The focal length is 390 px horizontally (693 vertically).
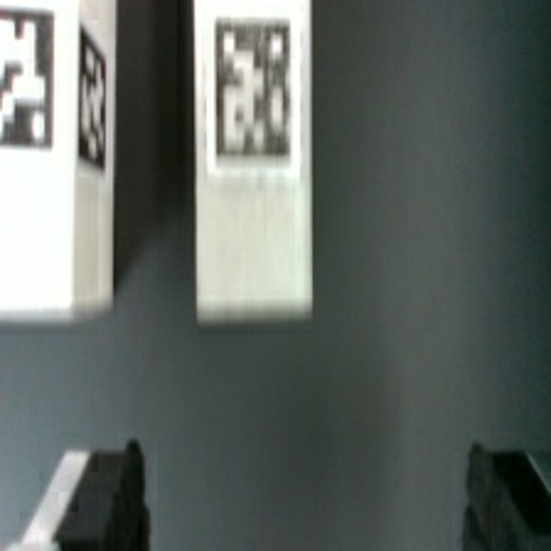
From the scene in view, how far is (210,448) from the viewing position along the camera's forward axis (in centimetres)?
12.9

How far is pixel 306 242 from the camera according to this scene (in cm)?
9.8

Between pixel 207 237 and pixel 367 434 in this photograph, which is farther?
pixel 367 434

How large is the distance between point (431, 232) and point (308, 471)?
0.063 meters

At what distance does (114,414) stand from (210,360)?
3.2 cm

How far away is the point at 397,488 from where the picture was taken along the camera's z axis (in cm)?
13.4

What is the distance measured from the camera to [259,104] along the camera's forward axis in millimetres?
98

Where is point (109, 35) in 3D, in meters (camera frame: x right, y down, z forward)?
(-0.052, -0.040, 0.118)

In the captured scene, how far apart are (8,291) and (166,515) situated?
2.38 inches

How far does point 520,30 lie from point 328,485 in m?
0.112

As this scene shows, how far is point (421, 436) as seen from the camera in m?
0.135

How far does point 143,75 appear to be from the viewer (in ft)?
0.412

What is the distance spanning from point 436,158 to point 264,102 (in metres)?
0.069

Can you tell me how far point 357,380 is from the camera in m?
0.133

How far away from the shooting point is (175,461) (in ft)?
0.418

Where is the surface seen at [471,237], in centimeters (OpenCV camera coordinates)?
(6.7, -0.7, 13.6)

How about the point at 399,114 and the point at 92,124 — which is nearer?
the point at 92,124

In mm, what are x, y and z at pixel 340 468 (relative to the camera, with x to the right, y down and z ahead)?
(21, 38, 133)

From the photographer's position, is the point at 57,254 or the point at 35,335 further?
the point at 35,335

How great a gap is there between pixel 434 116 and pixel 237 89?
0.074 meters

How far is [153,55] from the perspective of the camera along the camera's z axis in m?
0.126
